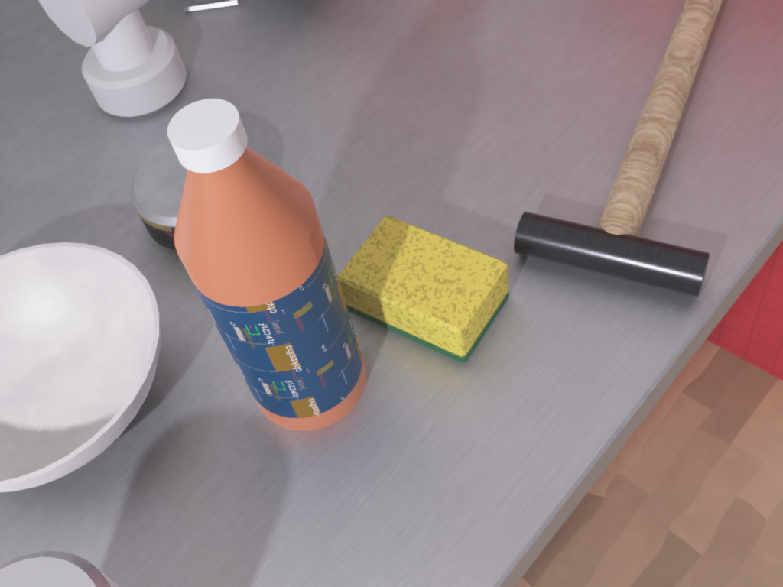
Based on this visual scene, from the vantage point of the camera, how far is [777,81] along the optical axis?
62.1 cm

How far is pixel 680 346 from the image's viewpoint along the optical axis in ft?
1.67

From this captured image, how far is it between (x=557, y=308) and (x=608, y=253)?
44 millimetres

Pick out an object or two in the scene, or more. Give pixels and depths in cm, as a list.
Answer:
- bottle (264, 272): 39.9 cm

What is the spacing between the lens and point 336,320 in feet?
1.51

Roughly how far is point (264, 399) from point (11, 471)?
152 mm

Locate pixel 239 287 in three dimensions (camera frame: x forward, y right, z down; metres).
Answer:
(0.403, -0.068, -0.003)

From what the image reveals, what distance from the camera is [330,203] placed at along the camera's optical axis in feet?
2.01

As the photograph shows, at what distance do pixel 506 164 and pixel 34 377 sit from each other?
1.090 feet

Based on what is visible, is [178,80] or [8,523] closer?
[8,523]

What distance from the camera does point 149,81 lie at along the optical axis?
26.47 inches

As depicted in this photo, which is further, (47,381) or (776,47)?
(776,47)

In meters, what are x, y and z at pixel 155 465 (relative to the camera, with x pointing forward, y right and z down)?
(0.513, -0.134, 0.097)

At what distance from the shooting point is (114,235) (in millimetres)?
625

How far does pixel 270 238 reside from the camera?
15.53 inches

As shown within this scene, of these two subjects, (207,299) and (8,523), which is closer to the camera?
(207,299)

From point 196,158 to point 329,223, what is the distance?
24.1 centimetres

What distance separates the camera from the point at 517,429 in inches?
19.43
